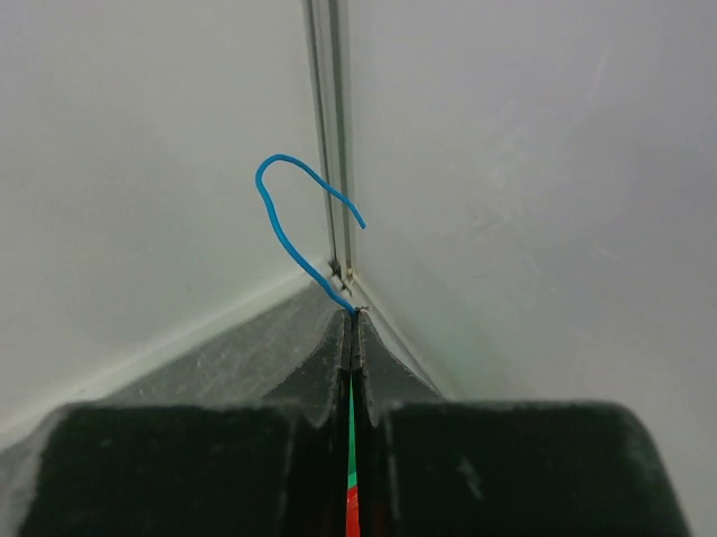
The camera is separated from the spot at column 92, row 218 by forty-two centimetres.
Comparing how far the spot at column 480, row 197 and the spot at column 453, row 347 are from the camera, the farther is the spot at column 453, row 347.
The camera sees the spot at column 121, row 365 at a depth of fifty-eight centimetres.
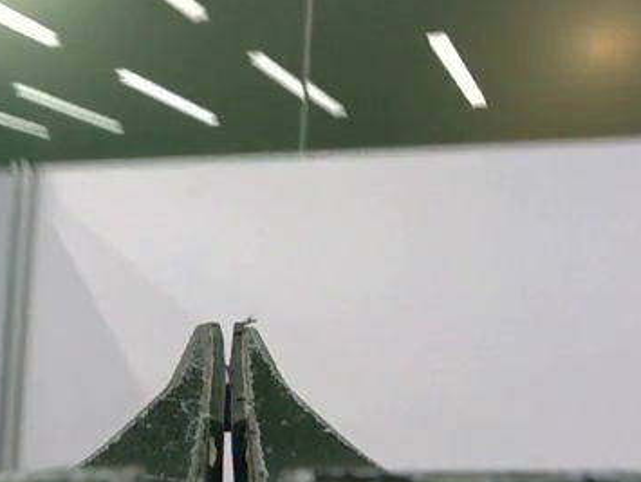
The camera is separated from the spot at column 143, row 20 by one hundred fifty-three centimetres.
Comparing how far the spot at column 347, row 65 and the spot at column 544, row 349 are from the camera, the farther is the spot at column 347, row 65.
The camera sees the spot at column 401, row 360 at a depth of seventy-six centimetres.
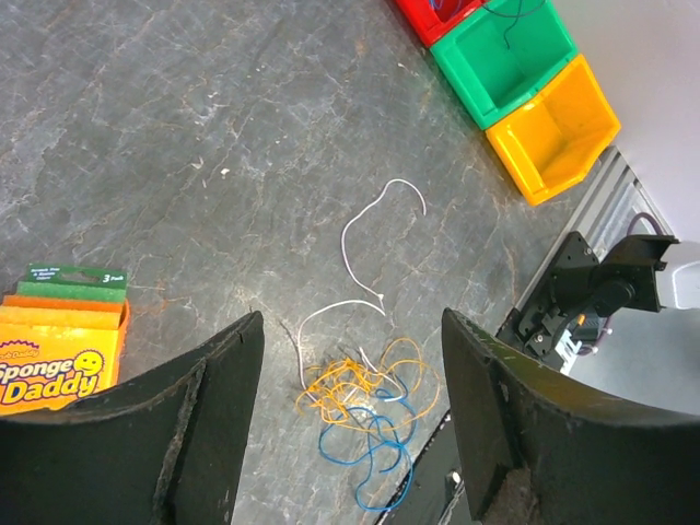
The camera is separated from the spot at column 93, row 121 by thirty-six centimetres.
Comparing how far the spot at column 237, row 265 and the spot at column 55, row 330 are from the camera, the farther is the spot at column 237, row 265.
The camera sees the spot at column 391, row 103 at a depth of fifty-one centimetres.
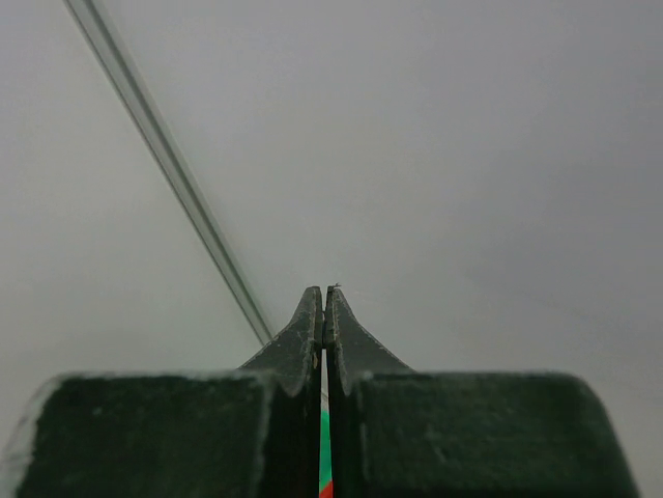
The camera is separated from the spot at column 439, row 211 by thirty centimetres.
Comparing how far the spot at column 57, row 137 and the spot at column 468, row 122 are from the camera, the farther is the spot at column 57, row 137.
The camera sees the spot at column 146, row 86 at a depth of fifty centimetres.
